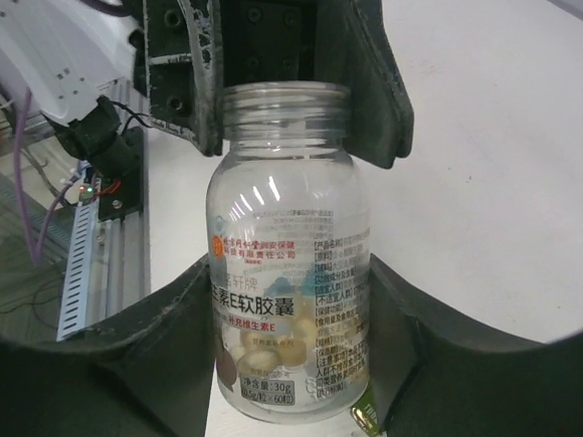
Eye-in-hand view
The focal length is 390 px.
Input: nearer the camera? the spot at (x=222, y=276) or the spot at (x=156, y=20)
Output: the spot at (x=222, y=276)
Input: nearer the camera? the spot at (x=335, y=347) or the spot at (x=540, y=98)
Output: the spot at (x=335, y=347)
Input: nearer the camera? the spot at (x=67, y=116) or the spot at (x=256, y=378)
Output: the spot at (x=256, y=378)
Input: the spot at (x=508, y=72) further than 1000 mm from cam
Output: no
